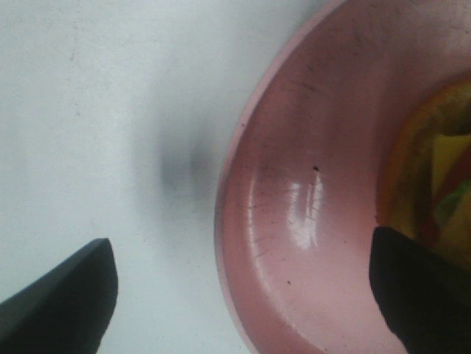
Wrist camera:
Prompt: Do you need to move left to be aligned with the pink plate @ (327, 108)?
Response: No

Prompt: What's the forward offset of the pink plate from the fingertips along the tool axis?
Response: Approx. 3.9 cm

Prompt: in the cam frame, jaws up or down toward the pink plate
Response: Up

